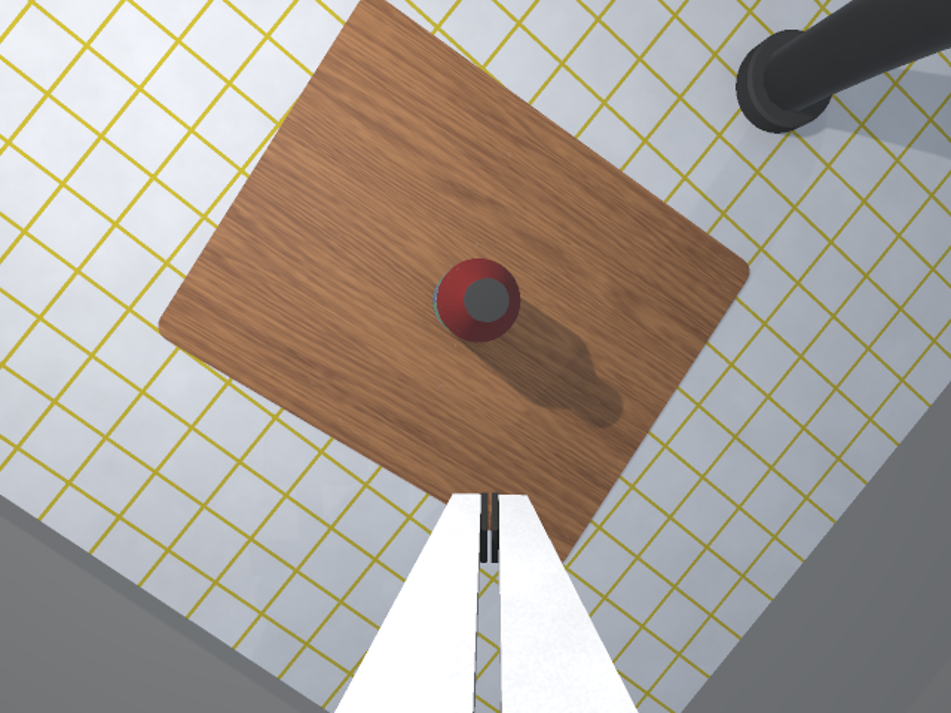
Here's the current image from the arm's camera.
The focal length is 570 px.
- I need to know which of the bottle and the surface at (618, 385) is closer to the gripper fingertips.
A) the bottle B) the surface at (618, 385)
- A) the bottle
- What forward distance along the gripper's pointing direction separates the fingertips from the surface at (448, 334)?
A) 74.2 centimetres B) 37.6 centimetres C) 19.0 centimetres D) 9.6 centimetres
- B) 37.6 centimetres
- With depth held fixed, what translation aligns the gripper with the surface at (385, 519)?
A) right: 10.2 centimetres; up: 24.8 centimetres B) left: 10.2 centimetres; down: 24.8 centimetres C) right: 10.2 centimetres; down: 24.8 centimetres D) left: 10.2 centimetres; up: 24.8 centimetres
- B) left: 10.2 centimetres; down: 24.8 centimetres
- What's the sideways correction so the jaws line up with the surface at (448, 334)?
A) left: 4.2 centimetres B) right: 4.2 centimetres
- A) left: 4.2 centimetres
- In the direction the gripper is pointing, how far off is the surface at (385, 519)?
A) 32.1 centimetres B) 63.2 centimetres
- A) 32.1 centimetres
